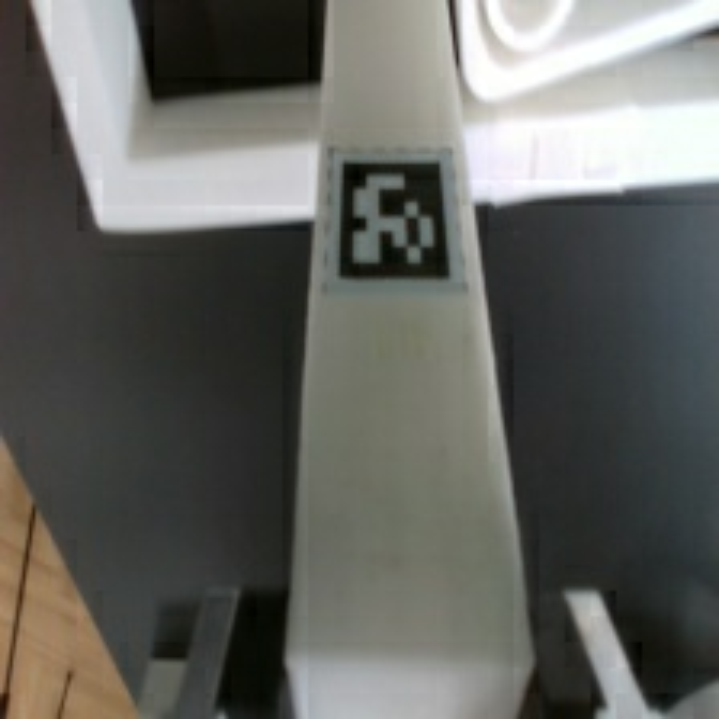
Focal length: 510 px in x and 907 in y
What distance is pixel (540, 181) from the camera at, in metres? 0.204 metres
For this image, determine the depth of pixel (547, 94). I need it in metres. 0.195 metres
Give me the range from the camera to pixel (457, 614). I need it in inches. 2.7 inches
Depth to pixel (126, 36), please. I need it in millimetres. 215 millimetres
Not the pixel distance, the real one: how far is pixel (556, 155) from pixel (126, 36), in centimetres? 17.9 centimetres
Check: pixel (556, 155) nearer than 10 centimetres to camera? no
